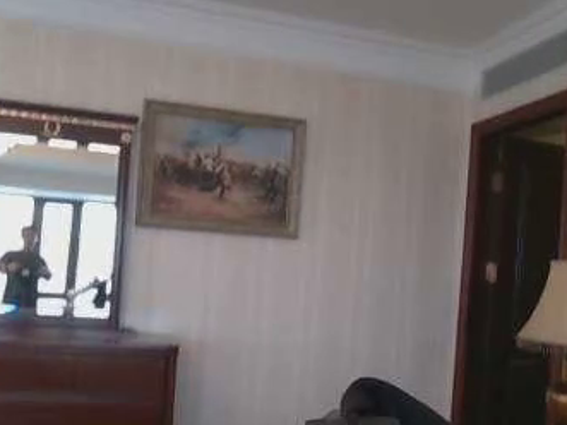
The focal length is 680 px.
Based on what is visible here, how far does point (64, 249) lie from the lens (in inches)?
123.22

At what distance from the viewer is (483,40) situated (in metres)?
3.60

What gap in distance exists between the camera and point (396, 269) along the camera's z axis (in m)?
3.60

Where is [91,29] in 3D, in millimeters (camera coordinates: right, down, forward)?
(-892, -844, 3269)

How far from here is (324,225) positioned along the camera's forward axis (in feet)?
11.51

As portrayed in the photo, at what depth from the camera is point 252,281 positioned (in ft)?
11.11

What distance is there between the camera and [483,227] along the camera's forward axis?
359.0 cm

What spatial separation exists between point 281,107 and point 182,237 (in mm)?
833

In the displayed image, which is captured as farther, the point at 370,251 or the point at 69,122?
the point at 370,251

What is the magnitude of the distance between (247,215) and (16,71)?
1241 millimetres

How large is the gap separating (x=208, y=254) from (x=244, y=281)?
0.23m

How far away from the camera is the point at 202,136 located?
11.028ft

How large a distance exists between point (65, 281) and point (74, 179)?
474 mm

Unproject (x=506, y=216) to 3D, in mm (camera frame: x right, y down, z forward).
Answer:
(1185, 25, 3563)

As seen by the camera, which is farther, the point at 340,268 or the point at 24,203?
the point at 340,268

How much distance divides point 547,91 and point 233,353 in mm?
1942

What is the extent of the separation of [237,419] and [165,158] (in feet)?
4.37

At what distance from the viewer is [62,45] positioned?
323.1cm

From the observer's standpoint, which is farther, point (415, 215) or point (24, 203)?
point (415, 215)

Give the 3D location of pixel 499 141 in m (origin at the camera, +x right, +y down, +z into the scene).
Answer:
(1.140, -0.371, 3.568)

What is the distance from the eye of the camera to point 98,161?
10.473ft
